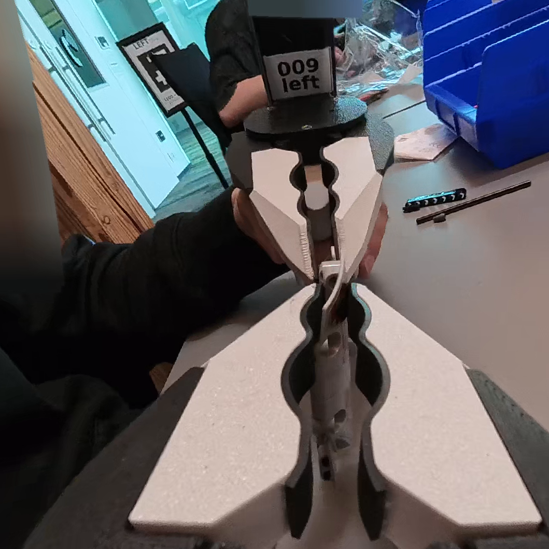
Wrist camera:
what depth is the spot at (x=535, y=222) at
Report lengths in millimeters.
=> 280mm
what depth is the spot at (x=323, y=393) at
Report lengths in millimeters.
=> 140mm
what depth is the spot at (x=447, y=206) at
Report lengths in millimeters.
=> 361mm
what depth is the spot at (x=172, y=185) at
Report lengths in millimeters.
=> 5010mm
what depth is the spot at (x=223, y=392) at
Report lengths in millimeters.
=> 88mm
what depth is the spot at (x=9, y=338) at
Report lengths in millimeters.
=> 373mm
